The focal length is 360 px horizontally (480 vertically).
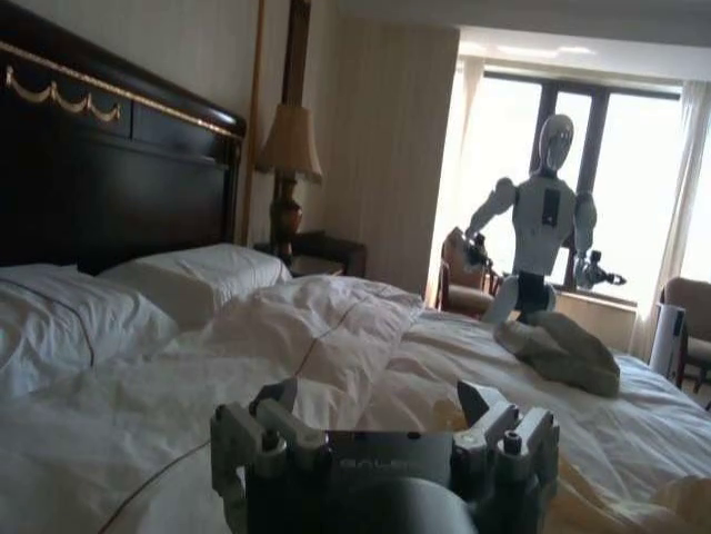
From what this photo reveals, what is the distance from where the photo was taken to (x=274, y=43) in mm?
2348

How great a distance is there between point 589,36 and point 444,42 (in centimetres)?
123.0

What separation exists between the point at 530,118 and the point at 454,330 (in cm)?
366.8

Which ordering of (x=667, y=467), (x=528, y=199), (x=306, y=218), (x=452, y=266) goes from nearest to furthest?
(x=667, y=467) → (x=528, y=199) → (x=306, y=218) → (x=452, y=266)

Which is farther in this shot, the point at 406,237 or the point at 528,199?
the point at 406,237

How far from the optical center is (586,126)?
432.0 centimetres

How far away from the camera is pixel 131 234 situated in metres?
1.405

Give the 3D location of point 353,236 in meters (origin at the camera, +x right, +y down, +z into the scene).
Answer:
(-0.075, -0.261, 3.717)

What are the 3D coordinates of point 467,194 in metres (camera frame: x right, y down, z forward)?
(1.327, -0.715, 4.527)

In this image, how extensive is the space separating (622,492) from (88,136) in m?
1.636

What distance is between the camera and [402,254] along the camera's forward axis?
3634mm

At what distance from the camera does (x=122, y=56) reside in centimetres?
131.1

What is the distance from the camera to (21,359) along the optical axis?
0.708m

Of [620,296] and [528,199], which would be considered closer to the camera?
[528,199]

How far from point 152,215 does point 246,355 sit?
93.2cm

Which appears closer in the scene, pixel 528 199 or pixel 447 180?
pixel 528 199

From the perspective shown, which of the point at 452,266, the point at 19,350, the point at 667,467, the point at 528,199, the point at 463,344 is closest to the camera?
the point at 19,350

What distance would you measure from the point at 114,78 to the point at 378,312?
3.586 feet

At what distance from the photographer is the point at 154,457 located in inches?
19.48

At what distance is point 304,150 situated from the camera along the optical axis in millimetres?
2220

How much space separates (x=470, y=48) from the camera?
152.70 inches

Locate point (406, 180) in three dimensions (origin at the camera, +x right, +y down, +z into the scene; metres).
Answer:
(0.449, -0.671, 3.623)

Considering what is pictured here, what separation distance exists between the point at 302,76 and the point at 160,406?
2521mm
